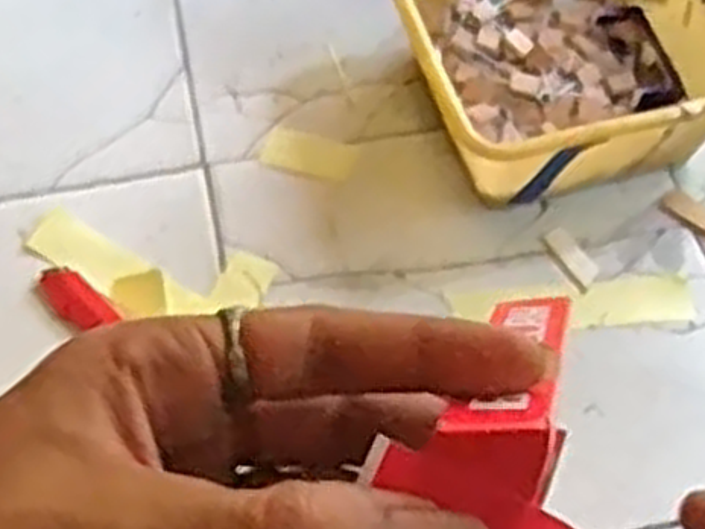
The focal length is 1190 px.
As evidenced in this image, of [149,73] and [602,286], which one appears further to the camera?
[149,73]

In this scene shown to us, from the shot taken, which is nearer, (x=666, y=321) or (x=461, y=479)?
(x=461, y=479)

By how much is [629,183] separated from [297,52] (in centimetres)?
32.5

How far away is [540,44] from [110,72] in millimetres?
388

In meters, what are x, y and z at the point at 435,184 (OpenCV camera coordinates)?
(0.072, -0.069, 1.020)

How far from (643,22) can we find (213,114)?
393mm

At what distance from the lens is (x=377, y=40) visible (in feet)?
3.62

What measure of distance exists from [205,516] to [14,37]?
0.99 m

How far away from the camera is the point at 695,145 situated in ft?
3.27

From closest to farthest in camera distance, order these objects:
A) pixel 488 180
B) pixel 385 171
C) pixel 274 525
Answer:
pixel 274 525, pixel 488 180, pixel 385 171

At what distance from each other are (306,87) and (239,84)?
2.37 inches

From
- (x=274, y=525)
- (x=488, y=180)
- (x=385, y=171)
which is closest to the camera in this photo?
(x=274, y=525)

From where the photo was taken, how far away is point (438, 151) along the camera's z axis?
104.0 cm

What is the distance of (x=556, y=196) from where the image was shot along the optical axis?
993 mm

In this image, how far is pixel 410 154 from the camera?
1.04 meters

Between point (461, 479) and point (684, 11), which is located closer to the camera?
point (461, 479)

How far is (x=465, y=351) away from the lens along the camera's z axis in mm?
246

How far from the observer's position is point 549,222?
0.99 metres

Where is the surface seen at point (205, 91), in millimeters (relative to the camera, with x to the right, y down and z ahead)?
(-132, -155, 1068)

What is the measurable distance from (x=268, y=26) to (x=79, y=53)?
175 mm

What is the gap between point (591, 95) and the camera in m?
1.01

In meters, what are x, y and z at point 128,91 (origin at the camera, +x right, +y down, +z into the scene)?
(-0.201, -0.155, 1.069)

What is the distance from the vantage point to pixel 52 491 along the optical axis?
0.722 feet
